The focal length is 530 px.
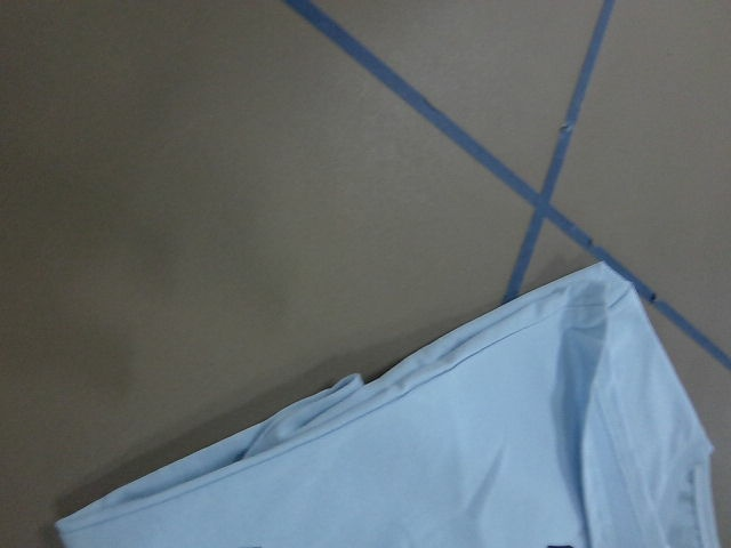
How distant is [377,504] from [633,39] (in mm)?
328

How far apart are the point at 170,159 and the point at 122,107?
0.025 m

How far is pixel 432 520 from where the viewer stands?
10.41 inches

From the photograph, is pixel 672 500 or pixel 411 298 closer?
pixel 411 298

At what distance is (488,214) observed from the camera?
29.4 cm

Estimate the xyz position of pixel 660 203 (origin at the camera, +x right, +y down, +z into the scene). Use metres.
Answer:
(0.202, -0.050, 0.364)

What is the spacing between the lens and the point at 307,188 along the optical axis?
0.243 meters

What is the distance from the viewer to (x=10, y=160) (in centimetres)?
18.8

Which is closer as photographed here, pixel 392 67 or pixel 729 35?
pixel 392 67

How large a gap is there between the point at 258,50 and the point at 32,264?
0.412 ft

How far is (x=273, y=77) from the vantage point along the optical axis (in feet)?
0.770

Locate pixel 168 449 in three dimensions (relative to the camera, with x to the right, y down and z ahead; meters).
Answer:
(-0.078, 0.068, 0.211)

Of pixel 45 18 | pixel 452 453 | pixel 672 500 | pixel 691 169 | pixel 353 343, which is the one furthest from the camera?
pixel 691 169

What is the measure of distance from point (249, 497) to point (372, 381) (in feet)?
0.242

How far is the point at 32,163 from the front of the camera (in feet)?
0.629

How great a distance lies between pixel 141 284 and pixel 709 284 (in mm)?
388

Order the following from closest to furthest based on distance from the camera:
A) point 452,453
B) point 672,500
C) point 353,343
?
point 353,343 < point 452,453 < point 672,500

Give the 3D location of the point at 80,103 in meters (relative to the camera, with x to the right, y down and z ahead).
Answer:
(-0.107, -0.065, 0.199)

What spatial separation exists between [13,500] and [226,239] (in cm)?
12.1

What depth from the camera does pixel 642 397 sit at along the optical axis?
1.128 ft

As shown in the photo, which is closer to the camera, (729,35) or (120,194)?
(120,194)

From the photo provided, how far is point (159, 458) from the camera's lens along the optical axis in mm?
209

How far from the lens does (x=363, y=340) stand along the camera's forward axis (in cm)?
25.5
